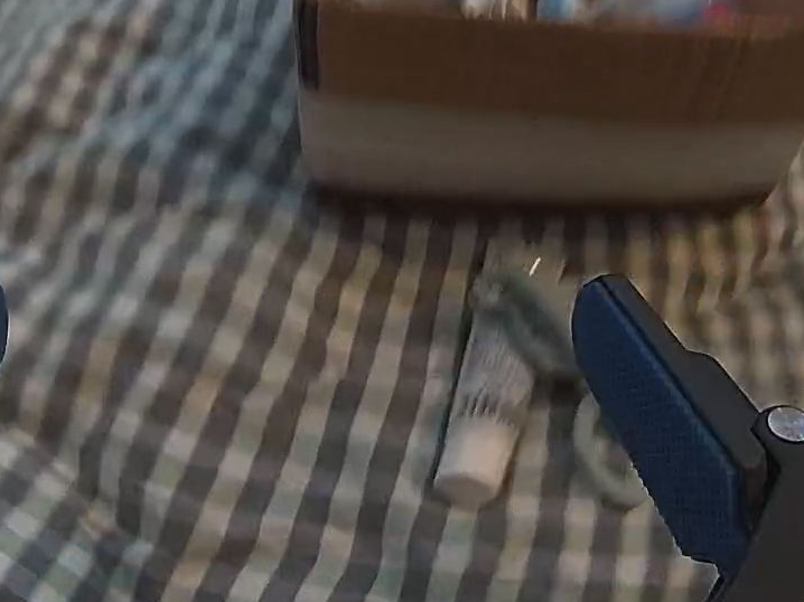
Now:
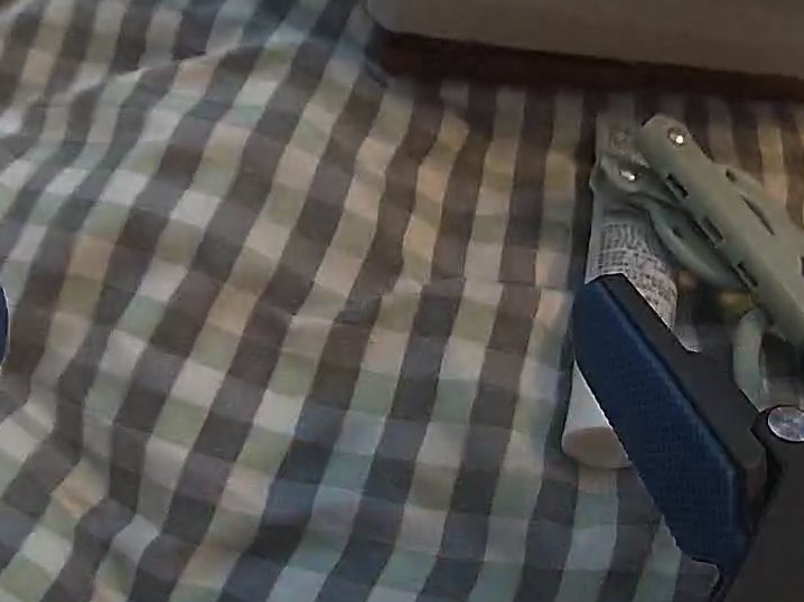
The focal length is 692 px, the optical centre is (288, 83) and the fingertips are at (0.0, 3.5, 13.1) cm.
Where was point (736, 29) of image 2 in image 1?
[599, 170]
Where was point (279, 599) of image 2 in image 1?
[237, 592]
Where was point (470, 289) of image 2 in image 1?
[374, 377]
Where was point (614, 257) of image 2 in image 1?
[482, 355]
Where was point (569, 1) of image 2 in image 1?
[456, 160]
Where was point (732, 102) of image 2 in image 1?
[610, 218]
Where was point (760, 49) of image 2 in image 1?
[628, 181]
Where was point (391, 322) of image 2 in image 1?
[316, 401]
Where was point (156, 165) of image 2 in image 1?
[145, 291]
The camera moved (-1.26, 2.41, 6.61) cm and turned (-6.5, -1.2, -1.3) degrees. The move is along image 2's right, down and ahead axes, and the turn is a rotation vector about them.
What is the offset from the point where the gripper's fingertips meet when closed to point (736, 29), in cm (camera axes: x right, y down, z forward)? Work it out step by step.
Match in image 1: (599, 170)
Lens distortion: too large to triangulate
Depth ≈ 17.6 cm
Right of the camera ≈ 13.5 cm
Down from the camera ≈ -1.6 cm
Offset = (right, down, depth) - fingertips = (13.5, -1.6, 17.6) - (0.0, 3.5, 13.1) = (13.5, -5.1, 4.5) cm
Would the fingertips close on that exact spot? no
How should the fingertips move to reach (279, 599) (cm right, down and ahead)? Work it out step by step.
Match in image 1: (237, 592)
Lens distortion: too large to triangulate
Depth ≈ 11.2 cm
Right of the camera ≈ -0.2 cm
Down from the camera ≈ 10.5 cm
Offset = (right, down, depth) - fingertips = (-0.2, 10.5, 11.2) - (0.0, 3.5, 13.1) = (-0.2, 7.0, -1.9) cm
Would the fingertips close on that exact spot? no
